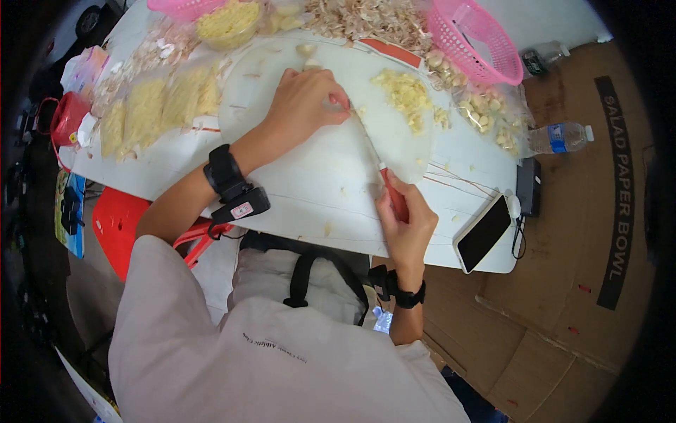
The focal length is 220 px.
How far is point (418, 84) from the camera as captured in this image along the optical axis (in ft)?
0.928

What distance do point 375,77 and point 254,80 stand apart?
179 millimetres

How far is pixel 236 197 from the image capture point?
0.232m

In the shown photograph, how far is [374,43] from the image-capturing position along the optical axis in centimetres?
27.5

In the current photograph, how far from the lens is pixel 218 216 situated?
23.1cm

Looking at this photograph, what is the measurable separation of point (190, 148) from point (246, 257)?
0.810 feet

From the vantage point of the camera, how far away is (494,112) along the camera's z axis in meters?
0.308

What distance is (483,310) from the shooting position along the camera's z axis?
0.456 m

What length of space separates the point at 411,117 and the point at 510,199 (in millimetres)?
289

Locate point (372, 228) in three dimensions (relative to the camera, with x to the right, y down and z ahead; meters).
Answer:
(0.056, 0.023, 0.299)

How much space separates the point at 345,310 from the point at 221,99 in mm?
400

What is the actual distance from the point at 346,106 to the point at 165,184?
0.279 metres

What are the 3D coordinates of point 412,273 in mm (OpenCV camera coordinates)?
(113, 88, 283)

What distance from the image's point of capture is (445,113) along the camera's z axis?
1.021 ft

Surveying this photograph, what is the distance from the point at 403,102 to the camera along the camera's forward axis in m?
0.282

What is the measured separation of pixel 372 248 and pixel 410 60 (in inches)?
12.51

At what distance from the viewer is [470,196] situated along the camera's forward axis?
0.330 meters

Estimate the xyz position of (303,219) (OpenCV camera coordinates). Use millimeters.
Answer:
(-37, 10, 280)
